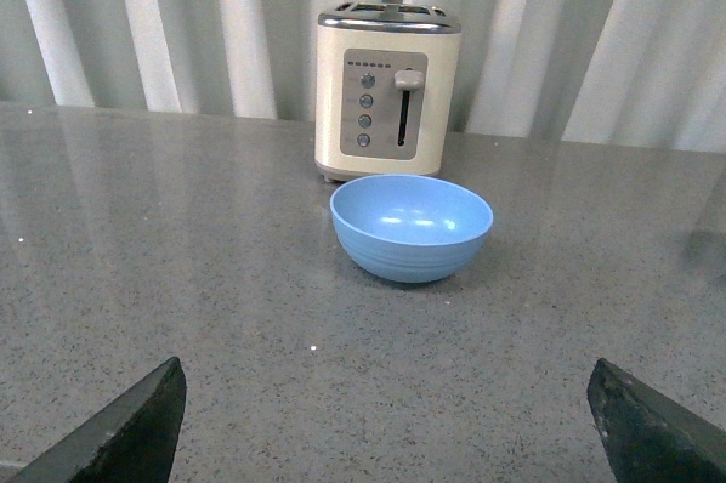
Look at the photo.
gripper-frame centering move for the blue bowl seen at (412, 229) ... right: 6.2 cm; down: 12.3 cm
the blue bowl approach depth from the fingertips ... 33.9 cm
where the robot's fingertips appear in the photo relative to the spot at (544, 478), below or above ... above
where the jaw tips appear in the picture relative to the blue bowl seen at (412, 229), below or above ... below
